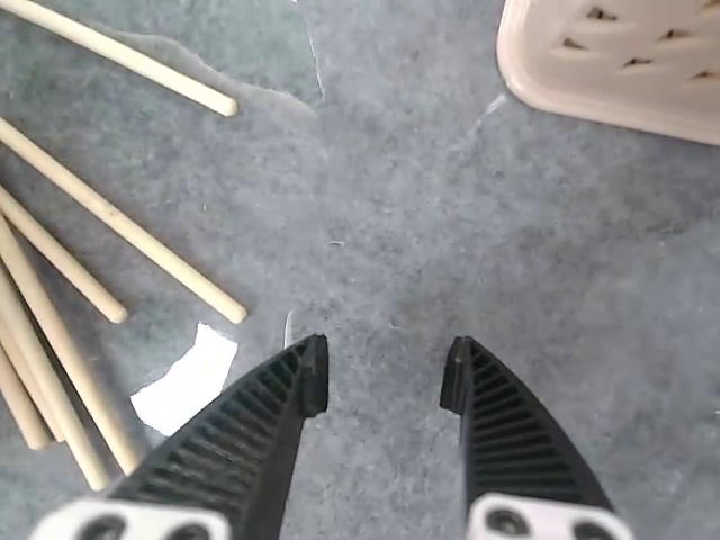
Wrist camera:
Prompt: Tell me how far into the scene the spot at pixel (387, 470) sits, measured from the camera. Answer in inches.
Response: approx. 6.4 in

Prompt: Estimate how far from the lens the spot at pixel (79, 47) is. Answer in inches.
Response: approx. 6.4 in

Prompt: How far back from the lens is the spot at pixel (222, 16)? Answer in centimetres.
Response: approx. 15.9 cm

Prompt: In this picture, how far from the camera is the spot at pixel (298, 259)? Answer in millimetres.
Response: approx. 162 mm

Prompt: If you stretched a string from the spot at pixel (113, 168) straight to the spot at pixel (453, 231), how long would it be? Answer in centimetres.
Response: approx. 11.0 cm

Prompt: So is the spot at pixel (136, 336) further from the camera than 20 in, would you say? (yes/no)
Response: no

